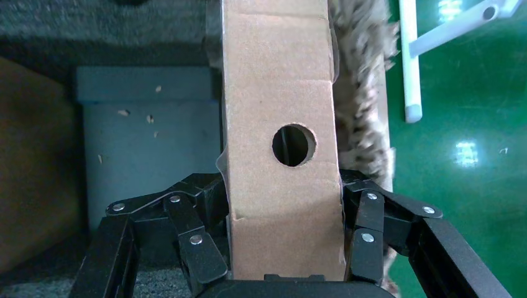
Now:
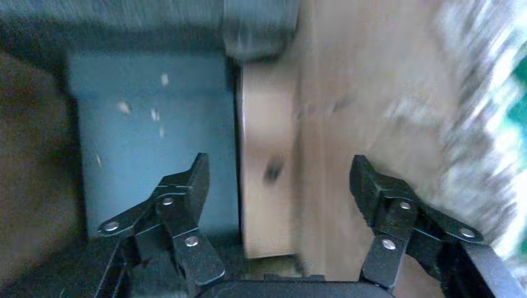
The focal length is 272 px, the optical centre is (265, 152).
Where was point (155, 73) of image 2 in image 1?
[151, 84]
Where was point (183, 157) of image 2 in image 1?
[174, 156]
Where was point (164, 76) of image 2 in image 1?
[158, 86]
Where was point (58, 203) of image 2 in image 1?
[63, 196]
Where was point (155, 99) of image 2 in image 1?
[150, 106]
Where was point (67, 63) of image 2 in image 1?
[76, 74]
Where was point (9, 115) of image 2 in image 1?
[26, 118]
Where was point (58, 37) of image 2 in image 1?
[69, 54]
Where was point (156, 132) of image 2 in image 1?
[151, 134]
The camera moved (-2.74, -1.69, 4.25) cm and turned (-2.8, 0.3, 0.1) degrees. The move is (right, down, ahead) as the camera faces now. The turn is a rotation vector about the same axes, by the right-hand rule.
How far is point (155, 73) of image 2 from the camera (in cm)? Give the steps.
In image 1: (151, 84)
Lens distortion: small
Corrected for the turn = (151, 84) rotated by (2.8, -0.3, -0.1) degrees = (148, 70)
Shift in x = 148 - 155 = -7 px, too small to triangulate
Depth ~ 27.7 cm
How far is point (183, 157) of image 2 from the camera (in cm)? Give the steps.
In image 1: (174, 156)
Lens distortion: small
Corrected for the turn = (174, 156) rotated by (2.8, -0.3, -0.1) degrees = (172, 143)
Shift in y = 143 - 157 = -14 px
Pixels from centre = 143 - 152 = -9 px
Depth = (focal length * move down - pixels from centre * move ahead) / shift = (272 * (-1.69) - (-9) * 4.25) / (-14) = (-459.68 - (-38.25)) / (-14) = -421.43 / (-14) = 30.1 cm
